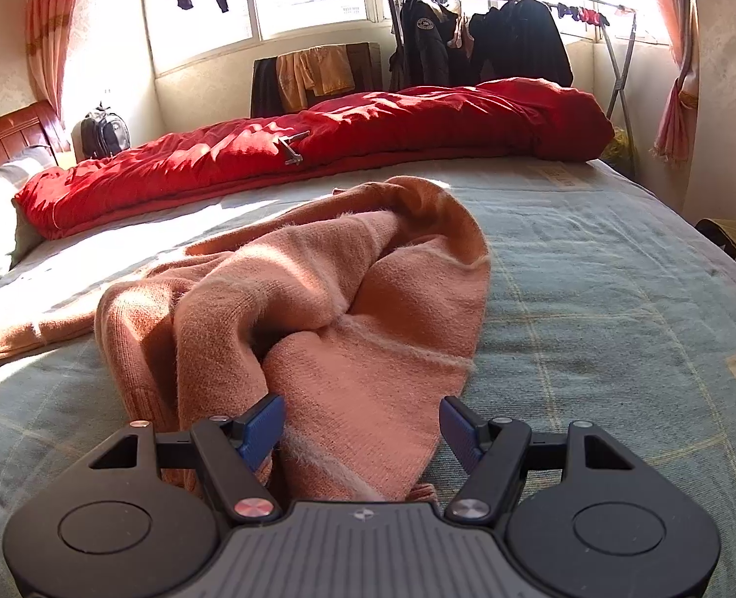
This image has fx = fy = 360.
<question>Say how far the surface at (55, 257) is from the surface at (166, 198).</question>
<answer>343 mm</answer>
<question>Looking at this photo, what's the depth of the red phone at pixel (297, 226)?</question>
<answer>not in this picture</answer>
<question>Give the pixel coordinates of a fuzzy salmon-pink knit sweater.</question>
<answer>(327, 294)</answer>
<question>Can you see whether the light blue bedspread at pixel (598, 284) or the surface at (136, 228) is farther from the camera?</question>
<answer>the surface at (136, 228)</answer>
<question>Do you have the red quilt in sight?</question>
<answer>yes</answer>
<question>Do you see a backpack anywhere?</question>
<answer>yes</answer>
